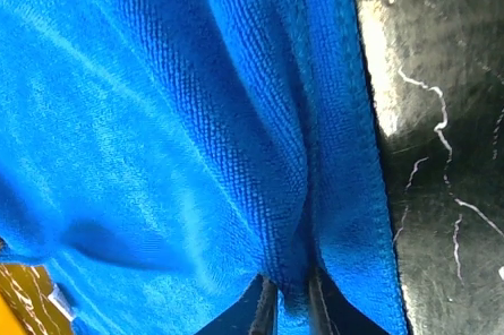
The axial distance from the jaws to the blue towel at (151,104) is 0.06 meters.
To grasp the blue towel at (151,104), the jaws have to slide left.
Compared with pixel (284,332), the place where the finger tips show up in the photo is higher.
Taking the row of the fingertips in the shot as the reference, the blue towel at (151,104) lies above it.
